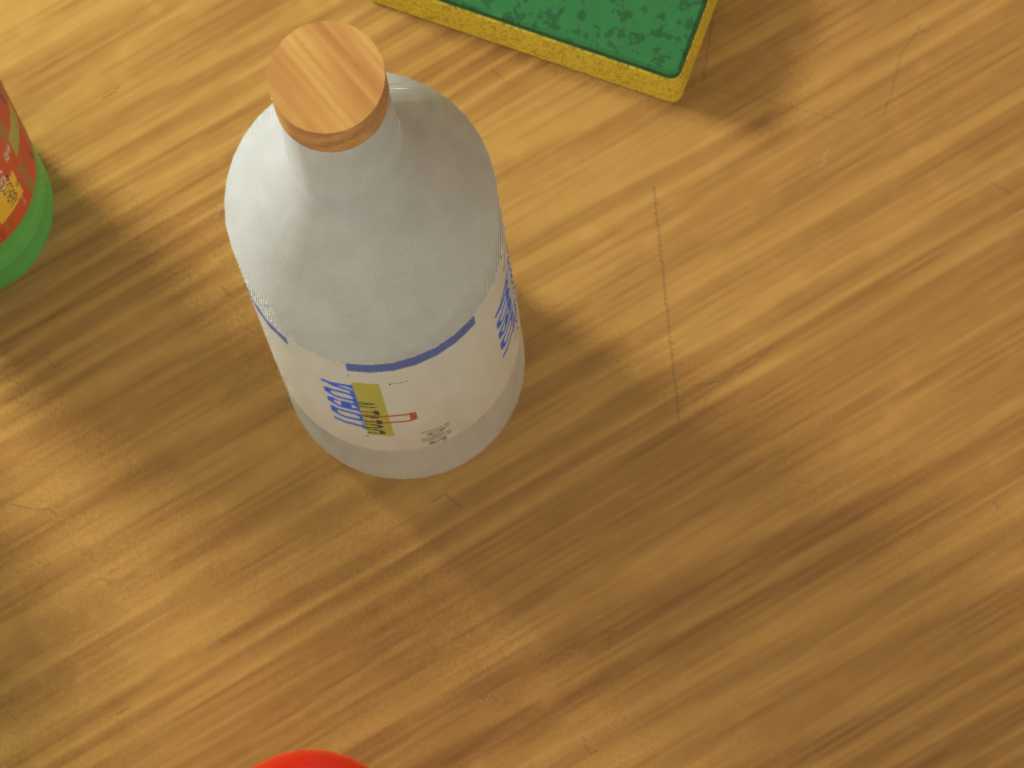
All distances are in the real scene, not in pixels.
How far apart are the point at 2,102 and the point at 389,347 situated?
161 mm

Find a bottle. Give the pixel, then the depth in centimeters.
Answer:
[376, 259], 126.9 centimeters

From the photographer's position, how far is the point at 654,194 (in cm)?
149.3

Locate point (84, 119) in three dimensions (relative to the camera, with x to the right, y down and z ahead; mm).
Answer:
(-137, -85, 1508)

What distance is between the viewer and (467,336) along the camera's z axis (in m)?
1.344

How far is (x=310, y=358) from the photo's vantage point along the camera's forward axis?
52.75 inches

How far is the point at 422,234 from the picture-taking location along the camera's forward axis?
4.171ft

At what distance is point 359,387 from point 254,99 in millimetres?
180

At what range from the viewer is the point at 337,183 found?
1232 mm

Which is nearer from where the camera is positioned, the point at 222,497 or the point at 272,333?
the point at 272,333

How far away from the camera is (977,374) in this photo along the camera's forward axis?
1.475 m

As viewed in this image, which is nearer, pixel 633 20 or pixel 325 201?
pixel 325 201

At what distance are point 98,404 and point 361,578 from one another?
0.101 m

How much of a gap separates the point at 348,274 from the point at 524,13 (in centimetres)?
22.5

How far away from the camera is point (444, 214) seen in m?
1.276

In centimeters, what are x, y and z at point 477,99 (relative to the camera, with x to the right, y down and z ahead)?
(-1.1, -9.1, 150.3)

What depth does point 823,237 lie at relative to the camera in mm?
1487

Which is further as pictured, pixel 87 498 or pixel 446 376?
pixel 87 498
